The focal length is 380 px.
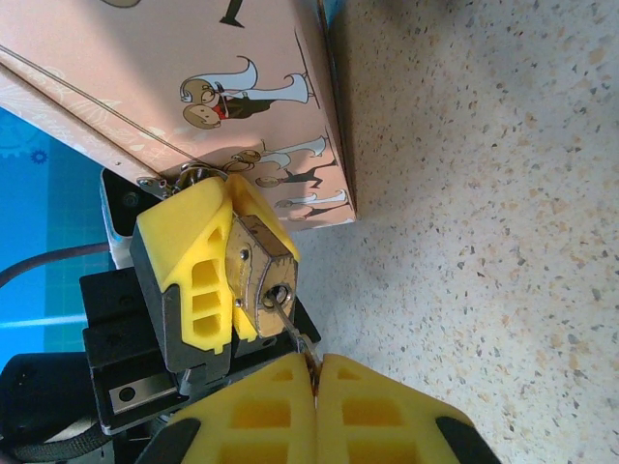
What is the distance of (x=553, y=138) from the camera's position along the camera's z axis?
0.112 meters

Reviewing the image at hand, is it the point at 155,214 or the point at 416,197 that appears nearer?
the point at 155,214

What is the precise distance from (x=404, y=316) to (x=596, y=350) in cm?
10.6

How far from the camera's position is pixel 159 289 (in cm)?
12.4

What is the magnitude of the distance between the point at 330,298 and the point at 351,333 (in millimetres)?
52

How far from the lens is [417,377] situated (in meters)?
0.192

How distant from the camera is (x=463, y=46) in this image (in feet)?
0.489

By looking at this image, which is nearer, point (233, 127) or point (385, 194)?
point (233, 127)

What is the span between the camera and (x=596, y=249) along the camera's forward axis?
0.101 m

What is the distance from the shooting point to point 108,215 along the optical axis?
7.75 inches

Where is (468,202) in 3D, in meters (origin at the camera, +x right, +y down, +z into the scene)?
(0.062, -0.013, 0.150)

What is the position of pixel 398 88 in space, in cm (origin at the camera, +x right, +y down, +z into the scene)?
(4.7, -7.8, 20.0)

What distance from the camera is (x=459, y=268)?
156 mm

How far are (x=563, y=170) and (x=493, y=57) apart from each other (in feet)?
0.170

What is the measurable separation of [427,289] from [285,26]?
0.437 feet

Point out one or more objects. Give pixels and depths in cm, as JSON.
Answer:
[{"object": "small brass padlock", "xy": [263, 275], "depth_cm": 10.6}, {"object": "thin key", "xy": [288, 325], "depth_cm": 11.3}]

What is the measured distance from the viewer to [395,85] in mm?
203
